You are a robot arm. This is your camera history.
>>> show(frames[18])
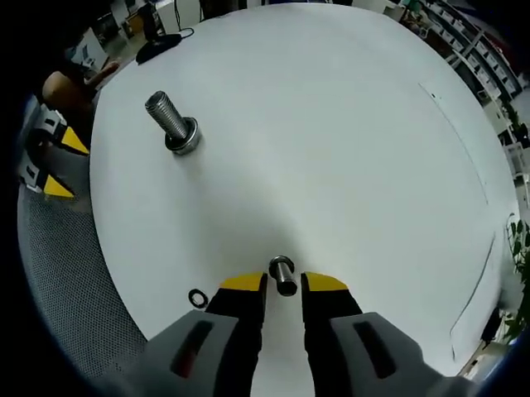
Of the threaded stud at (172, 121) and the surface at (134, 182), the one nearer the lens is the threaded stud at (172, 121).
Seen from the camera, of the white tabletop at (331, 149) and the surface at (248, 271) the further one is the white tabletop at (331, 149).
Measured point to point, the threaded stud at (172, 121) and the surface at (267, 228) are 12 centimeters apart.
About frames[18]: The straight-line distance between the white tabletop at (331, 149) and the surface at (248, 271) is 13 centimeters.
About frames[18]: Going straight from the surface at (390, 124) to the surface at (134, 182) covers 31 centimeters.
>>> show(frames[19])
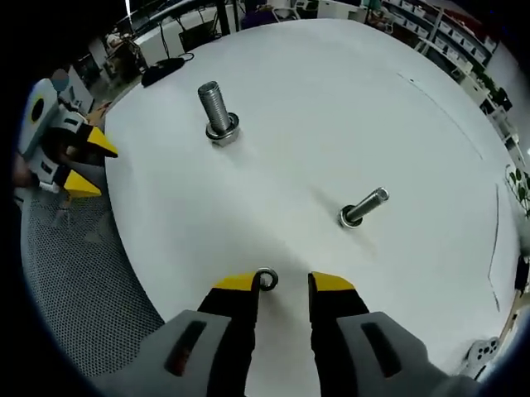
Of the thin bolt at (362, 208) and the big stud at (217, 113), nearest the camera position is the thin bolt.
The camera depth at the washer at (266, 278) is 13 centimeters.
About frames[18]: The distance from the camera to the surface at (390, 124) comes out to 17 centimeters.
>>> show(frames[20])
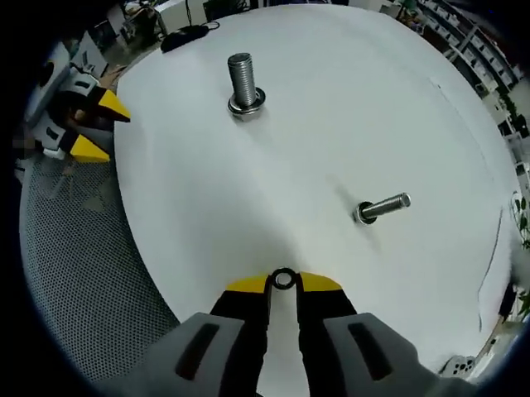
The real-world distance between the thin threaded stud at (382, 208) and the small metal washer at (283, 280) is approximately 9 centimeters.
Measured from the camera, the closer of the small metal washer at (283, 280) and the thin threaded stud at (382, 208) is the thin threaded stud.
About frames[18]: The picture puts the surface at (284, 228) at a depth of 14 centimeters.
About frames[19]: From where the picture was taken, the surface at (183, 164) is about 17 centimeters away.
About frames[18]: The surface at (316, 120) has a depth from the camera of 16 centimeters.
